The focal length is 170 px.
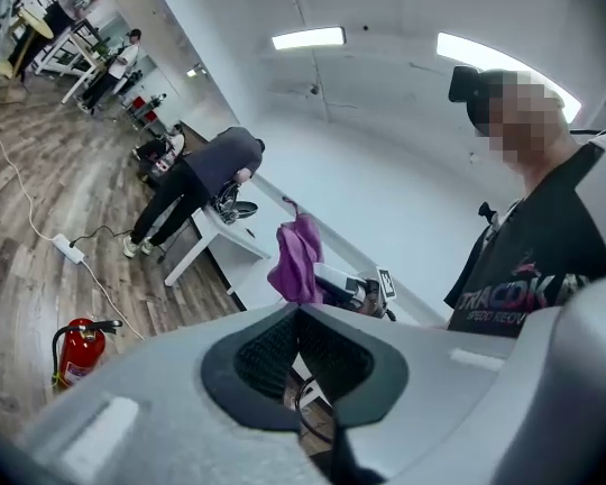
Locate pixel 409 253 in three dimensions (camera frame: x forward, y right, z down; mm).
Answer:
(1599, 1087, 130)

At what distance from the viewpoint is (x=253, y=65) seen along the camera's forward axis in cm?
220.8

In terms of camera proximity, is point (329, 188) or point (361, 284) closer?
point (361, 284)

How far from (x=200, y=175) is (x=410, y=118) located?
2.502m

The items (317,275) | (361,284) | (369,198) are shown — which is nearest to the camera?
(317,275)

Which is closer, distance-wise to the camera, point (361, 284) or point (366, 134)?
point (361, 284)

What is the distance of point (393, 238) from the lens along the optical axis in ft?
5.536

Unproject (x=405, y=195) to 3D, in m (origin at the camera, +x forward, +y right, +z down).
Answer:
(1.781, 1.218, -0.523)

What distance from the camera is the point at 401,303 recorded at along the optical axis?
1.553 metres

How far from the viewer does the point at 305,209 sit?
81.27 inches

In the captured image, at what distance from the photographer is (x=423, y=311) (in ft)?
4.765

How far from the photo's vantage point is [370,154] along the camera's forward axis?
2.077 metres

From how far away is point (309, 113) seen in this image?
8.731ft

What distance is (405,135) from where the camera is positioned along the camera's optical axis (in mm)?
1857

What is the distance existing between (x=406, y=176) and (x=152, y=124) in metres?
7.864

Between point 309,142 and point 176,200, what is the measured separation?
215.0 centimetres

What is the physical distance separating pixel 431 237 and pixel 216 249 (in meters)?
2.810

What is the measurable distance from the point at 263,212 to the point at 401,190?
1.863m

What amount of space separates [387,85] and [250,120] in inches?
113.10

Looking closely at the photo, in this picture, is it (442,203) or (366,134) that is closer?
(442,203)

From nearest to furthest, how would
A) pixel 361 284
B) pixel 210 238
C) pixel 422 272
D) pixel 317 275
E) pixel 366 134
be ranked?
1. pixel 317 275
2. pixel 361 284
3. pixel 210 238
4. pixel 422 272
5. pixel 366 134

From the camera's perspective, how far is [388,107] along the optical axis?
1.706 m

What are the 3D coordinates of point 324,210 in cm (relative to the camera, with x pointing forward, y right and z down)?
(199.0, 26.5, -38.1)
